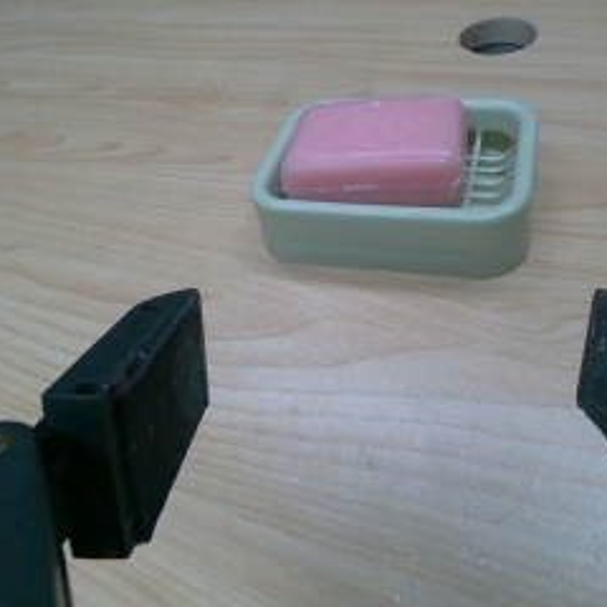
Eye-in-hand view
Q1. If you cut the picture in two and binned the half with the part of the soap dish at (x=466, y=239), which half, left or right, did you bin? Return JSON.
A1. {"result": "right"}

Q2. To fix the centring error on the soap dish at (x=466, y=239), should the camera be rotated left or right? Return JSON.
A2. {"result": "right"}

